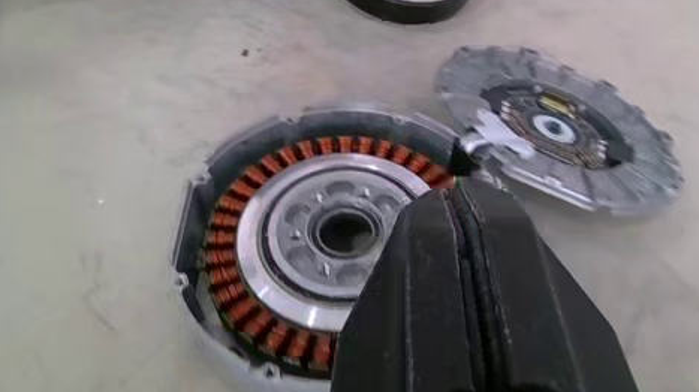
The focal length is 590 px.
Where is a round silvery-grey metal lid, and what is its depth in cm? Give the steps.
Position in the image: (600, 157)
Opposite edges: (437, 78), (682, 183)
Apparent size = √((682 - 437)² + (183 - 78)²) = 267 px
True size ≈ 9.1 cm
Distance = focal length × true size / apparent size = 590 × 9.1 / 267 = 20.1 cm
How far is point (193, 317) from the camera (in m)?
0.15
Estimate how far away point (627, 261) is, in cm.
18.8
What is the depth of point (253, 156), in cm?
18.7
